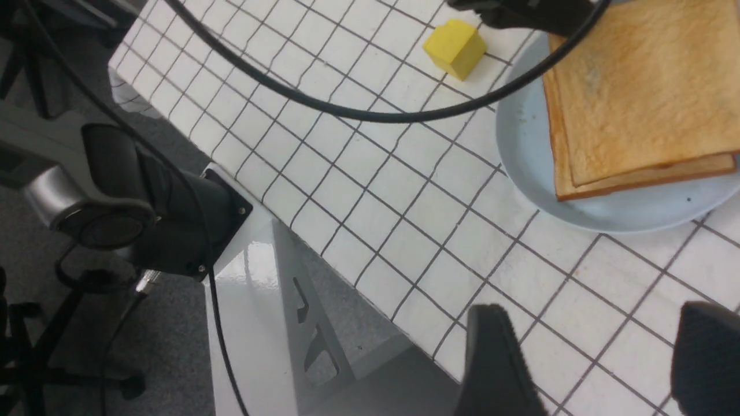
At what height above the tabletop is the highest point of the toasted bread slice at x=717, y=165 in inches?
about 0.8 inches
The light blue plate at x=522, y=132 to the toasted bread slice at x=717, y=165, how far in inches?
about 5.6 inches
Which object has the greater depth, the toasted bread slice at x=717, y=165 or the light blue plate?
the light blue plate
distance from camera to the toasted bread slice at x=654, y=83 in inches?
about 14.0 inches
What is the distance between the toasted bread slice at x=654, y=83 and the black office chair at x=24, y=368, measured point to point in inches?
about 84.3 inches
